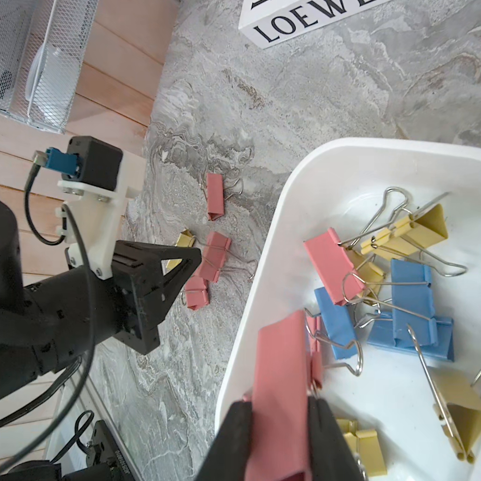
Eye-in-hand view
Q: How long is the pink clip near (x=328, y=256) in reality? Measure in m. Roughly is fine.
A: 0.05
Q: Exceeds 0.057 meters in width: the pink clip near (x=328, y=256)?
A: no
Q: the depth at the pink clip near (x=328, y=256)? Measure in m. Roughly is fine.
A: 0.24
